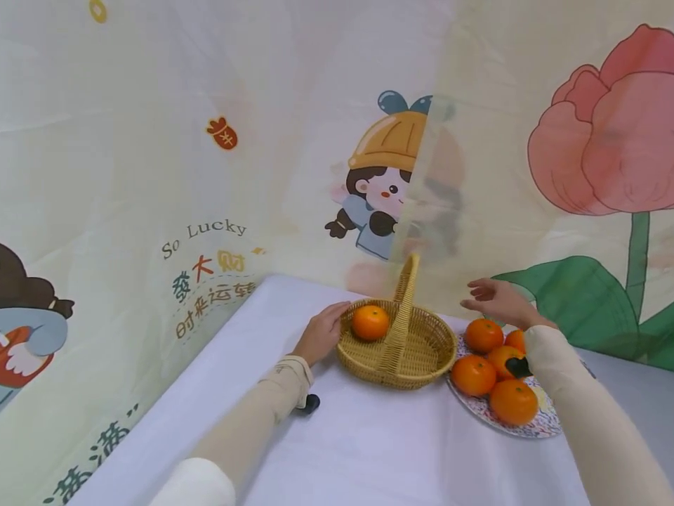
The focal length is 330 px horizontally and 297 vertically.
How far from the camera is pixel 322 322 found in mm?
607

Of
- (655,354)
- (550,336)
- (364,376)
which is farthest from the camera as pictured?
(655,354)

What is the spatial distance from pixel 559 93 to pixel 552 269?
355 millimetres

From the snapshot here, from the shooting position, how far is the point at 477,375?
1.870ft

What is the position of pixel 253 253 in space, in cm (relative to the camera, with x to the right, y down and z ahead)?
(-19.1, 0.1, 78.1)

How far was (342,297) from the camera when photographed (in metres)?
0.809

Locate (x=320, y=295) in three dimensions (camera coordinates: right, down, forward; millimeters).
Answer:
(-38, 117, 815)

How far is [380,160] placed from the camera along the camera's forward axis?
2.002ft

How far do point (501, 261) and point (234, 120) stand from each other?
57.7 centimetres

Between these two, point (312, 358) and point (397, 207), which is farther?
point (397, 207)

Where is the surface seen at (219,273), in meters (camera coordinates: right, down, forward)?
(-0.276, 0.055, 0.809)

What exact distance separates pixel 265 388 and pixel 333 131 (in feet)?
1.588

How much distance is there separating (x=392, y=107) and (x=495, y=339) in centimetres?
53.1

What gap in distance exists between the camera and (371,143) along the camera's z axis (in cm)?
59.9

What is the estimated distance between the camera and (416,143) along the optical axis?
551mm

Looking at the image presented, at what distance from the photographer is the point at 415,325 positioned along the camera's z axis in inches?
27.82

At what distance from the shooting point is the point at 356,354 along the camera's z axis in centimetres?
68.0

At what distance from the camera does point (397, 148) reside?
579mm

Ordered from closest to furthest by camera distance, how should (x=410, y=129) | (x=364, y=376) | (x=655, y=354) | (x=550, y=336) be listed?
(x=550, y=336)
(x=410, y=129)
(x=364, y=376)
(x=655, y=354)

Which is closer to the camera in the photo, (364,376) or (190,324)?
(364,376)

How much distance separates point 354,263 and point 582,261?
1.496 ft

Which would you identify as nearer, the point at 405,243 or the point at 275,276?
the point at 405,243

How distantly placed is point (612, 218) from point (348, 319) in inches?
20.64
